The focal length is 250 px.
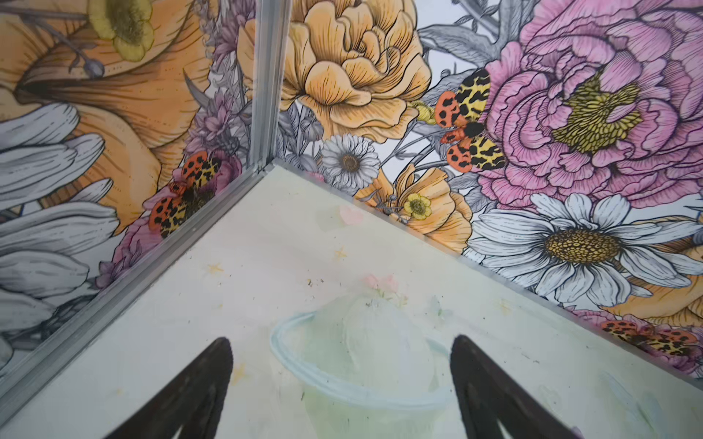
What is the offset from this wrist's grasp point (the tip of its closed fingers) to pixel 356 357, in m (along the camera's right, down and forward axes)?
(0.020, 0.134, 0.241)

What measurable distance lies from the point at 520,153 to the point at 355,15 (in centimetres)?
32.9

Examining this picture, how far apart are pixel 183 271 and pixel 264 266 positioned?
0.107 meters

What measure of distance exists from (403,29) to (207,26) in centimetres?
26.7

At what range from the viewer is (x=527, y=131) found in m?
0.378

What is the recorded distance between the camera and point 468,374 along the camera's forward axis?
83 millimetres

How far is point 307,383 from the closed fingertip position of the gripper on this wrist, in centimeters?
25.4

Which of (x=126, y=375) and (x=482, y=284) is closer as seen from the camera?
(x=126, y=375)

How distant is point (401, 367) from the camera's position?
342 mm

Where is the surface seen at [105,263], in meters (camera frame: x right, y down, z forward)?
(-0.304, 0.064, 0.318)

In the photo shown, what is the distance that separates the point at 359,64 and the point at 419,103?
0.384 ft

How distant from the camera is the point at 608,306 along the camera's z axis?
0.502 meters

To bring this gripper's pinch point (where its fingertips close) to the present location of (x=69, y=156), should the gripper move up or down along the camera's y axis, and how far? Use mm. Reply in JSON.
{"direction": "up", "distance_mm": 98}

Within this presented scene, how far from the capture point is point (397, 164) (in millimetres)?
489

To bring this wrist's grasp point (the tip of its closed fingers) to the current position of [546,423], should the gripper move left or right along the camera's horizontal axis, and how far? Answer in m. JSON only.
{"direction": "right", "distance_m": 0.048}

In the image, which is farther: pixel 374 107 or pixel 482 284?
pixel 482 284

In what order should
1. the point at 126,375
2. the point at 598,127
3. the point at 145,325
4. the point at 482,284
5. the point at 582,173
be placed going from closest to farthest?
the point at 126,375 < the point at 145,325 < the point at 598,127 < the point at 582,173 < the point at 482,284

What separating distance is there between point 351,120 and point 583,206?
16.47 inches

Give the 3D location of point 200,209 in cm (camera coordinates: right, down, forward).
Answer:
(-25.9, -0.3, 45.2)

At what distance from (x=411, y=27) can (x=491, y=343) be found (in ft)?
1.575

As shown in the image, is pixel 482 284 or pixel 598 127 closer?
pixel 598 127

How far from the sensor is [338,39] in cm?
40.1

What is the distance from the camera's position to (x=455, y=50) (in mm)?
355

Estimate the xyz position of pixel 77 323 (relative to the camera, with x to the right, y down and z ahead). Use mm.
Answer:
(-310, 123, 288)

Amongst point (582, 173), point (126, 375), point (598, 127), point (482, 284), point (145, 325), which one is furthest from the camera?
point (482, 284)

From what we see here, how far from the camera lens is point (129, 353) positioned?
0.269 m

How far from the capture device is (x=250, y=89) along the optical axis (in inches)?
17.65
